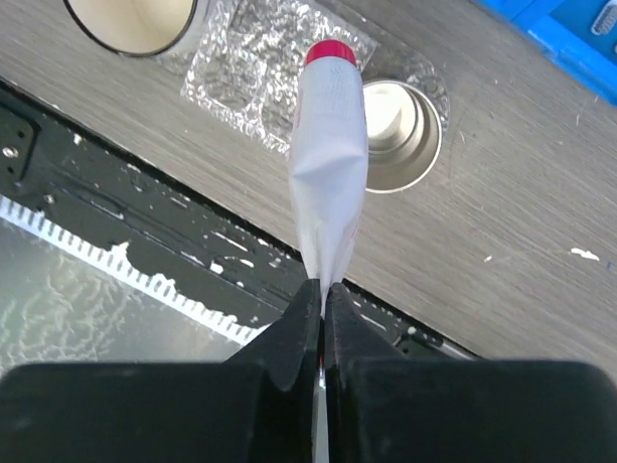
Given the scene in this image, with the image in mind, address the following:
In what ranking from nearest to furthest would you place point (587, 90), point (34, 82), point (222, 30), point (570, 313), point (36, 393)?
point (36, 393)
point (222, 30)
point (587, 90)
point (34, 82)
point (570, 313)

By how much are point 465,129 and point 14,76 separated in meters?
0.40

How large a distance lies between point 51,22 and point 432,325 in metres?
0.45

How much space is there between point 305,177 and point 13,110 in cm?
38.3

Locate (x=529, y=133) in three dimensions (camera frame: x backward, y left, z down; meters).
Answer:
(-0.364, -0.190, -0.084)

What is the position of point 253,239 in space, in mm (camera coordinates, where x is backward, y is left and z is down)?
(-439, 55, 8)

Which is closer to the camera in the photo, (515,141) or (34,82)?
(515,141)

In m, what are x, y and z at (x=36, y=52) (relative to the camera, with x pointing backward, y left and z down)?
(-0.390, 0.237, -0.156)

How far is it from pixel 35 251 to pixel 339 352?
0.49 m

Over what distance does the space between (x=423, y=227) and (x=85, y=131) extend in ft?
1.10

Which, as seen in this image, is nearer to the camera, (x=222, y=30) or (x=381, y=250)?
(x=222, y=30)

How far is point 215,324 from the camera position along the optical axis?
19.06 inches

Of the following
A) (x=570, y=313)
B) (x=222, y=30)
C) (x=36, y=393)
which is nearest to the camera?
(x=36, y=393)

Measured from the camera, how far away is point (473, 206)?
39.6cm

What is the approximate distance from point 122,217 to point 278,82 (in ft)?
0.79

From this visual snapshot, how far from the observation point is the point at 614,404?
0.101 feet

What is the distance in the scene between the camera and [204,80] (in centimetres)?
29.7

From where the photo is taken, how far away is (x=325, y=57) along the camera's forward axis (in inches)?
7.75

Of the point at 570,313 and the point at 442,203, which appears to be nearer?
the point at 442,203

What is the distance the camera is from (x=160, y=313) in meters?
0.49

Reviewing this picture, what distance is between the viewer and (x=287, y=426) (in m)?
0.05

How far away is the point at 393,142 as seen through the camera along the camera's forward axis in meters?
0.38

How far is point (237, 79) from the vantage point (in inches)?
11.61
